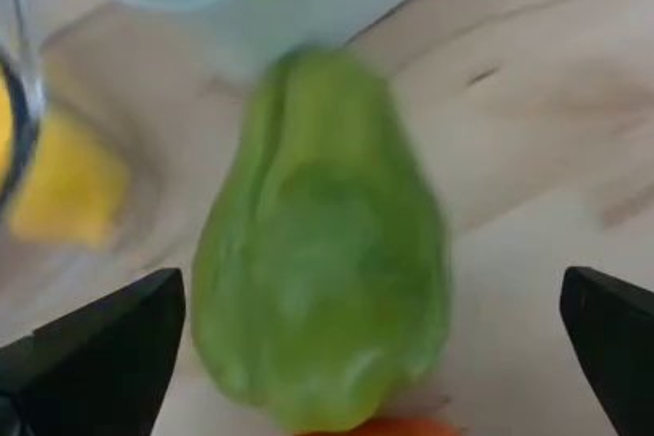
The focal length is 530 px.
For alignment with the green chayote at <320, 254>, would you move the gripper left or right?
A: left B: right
A
